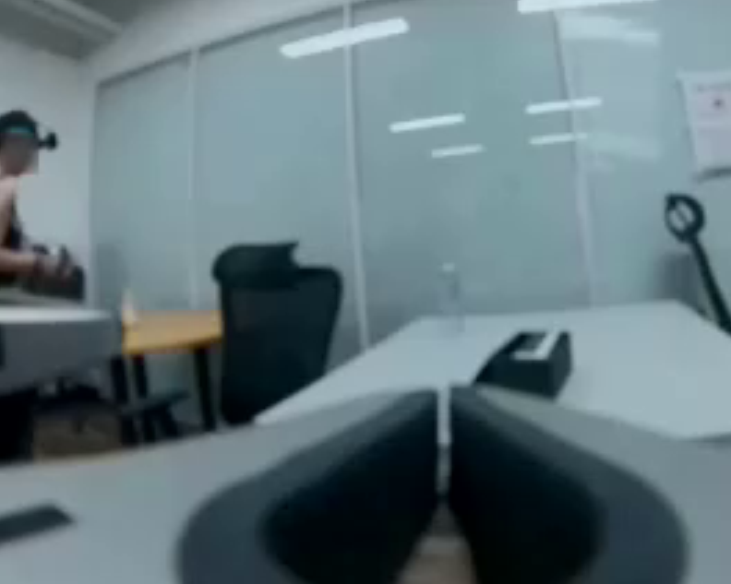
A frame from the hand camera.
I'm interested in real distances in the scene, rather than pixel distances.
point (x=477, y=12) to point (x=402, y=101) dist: 2 feet
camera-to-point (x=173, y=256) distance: 9 feet
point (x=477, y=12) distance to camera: 5 feet
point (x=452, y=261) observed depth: 6 feet
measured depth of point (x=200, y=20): 8 feet
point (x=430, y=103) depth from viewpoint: 6 feet
